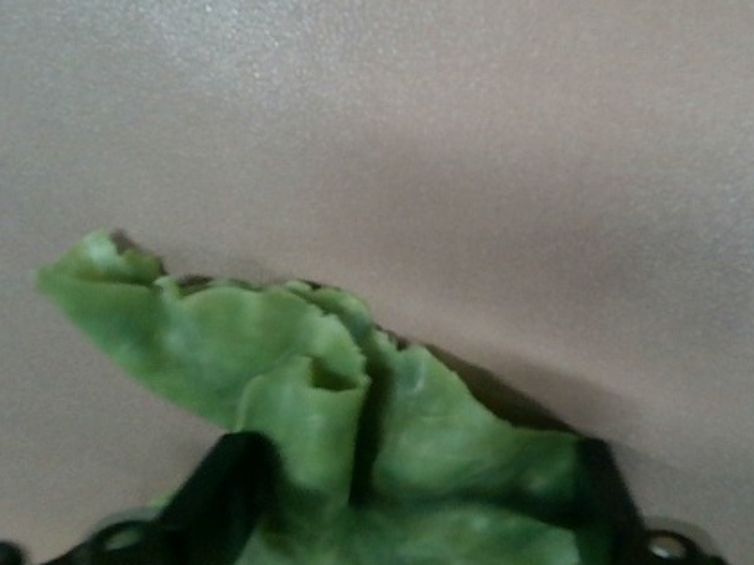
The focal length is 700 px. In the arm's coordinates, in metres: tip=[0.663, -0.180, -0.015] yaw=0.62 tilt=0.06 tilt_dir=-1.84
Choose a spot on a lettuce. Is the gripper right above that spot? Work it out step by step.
Lettuce: at (345, 476)
Where the gripper would land: (412, 485)
Error right in the image ≈ -0.010 m
Error up in the image ≈ 0.015 m
Image right, in the arm's axes = (cos(yaw), sin(yaw)) = (cos(0.62), sin(0.62)) = (0.814, 0.581)
Image up, in the arm's axes = (-sin(yaw), cos(yaw)) = (-0.581, 0.814)
Move = error right × image right + error up × image up = -0.010 × (0.814, 0.581) + 0.015 × (-0.581, 0.814) = (-0.017, 0.006) m
Target = tip + move = (0.663, -0.180) + (-0.017, 0.006) = (0.646, -0.174) m
Length of the move = √((-0.017)² + 0.006²) = 0.018 m
Lined up (within 0.02 m)? 0.018 < 0.02, so yes
